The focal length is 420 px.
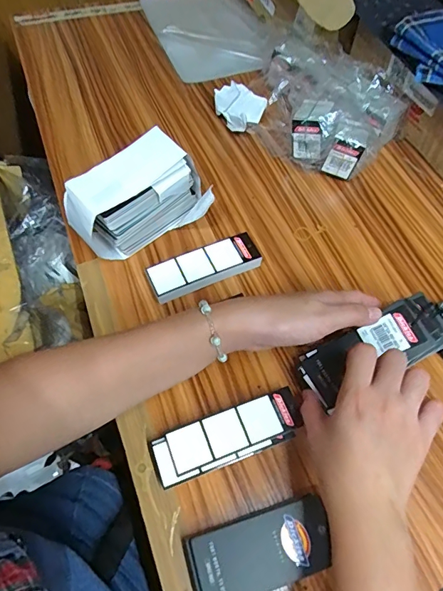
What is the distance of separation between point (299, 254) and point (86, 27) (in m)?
0.555

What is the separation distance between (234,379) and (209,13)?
25.12 inches

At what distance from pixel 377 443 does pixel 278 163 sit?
38.9 centimetres

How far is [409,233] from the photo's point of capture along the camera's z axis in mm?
519

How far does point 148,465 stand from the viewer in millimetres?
374

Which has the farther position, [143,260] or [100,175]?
[143,260]

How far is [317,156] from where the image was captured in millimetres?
524

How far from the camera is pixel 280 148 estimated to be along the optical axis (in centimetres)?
57.5

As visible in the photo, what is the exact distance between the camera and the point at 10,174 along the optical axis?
54.8cm

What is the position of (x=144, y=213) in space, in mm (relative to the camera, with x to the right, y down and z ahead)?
(-81, -85, 443)

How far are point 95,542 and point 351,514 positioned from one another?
0.264 m

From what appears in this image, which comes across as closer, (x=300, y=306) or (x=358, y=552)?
(x=358, y=552)

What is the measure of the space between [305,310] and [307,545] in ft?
0.593

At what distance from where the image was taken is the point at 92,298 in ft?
1.512

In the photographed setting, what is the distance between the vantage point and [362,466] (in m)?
0.292

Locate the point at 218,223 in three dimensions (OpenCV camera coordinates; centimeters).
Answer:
(-0.4, -8.6, 50.8)

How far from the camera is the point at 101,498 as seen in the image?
1.520 feet

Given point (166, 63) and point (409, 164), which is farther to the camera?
point (166, 63)

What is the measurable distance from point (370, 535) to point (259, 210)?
36.0 cm

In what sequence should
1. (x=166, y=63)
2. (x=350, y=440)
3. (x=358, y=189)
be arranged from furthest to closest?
(x=166, y=63)
(x=358, y=189)
(x=350, y=440)

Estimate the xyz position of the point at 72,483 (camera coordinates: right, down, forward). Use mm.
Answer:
(-170, 214, 483)

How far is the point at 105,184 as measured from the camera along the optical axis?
41.3cm

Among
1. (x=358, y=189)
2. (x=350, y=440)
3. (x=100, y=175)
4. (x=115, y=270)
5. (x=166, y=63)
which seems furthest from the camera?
(x=166, y=63)
